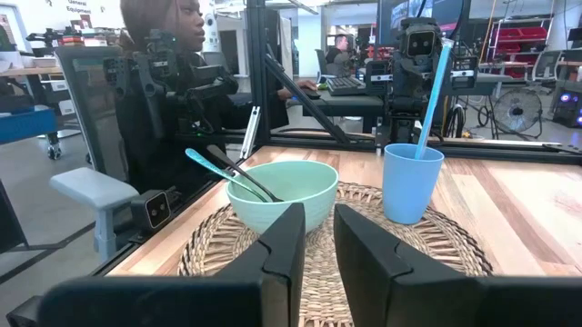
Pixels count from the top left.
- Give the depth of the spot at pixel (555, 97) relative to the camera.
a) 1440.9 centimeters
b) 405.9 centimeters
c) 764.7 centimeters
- b)
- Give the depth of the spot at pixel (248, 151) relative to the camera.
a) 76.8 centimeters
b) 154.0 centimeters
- a)
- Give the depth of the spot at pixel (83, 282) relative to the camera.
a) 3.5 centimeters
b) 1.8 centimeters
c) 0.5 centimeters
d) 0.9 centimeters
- a)
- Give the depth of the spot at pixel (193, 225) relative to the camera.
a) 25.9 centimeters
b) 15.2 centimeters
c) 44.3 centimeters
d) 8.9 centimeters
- c)
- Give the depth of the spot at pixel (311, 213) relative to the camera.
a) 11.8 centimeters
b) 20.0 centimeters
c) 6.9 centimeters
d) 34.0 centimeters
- d)
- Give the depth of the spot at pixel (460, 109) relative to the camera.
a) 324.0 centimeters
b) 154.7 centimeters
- b)
